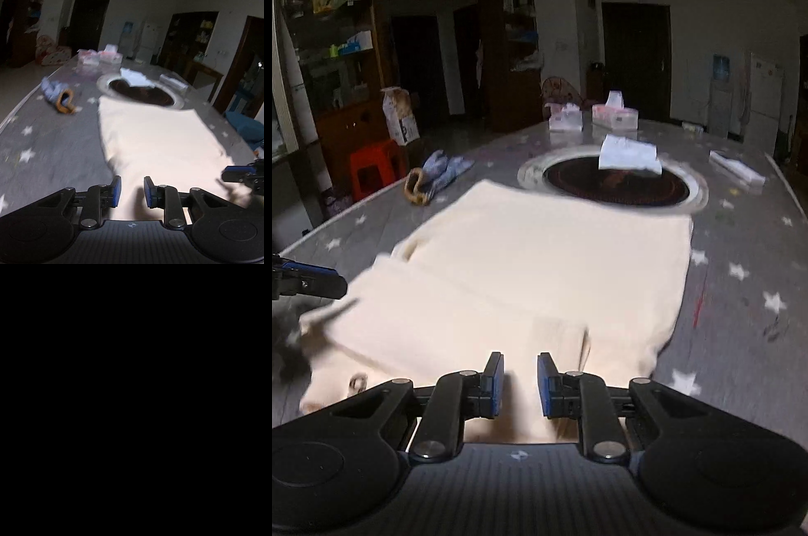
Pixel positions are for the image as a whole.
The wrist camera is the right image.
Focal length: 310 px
**Question:** Work out how far the red stool at pixel (374, 165) is from the camera's viewpoint. (in m) Just the number.
**Answer:** 1.71

**Question:** Depth order question: does the white folded cloth at pixel (628, 154) come after the point at (469, 94) going away from the camera?
**Answer:** No.

**Question:** Check whether the point at (647, 356) lies at a greater depth than the round dark inset at pixel (616, 183).
**Answer:** No.

**Question:** In this photo, does the point at (459, 111) lie less than 3 m from the point the shot was taken from?
**Answer:** No.

**Question:** Answer this for the image: the point at (383, 115) closer to the camera than the point at (404, 346)?
**Answer:** No.

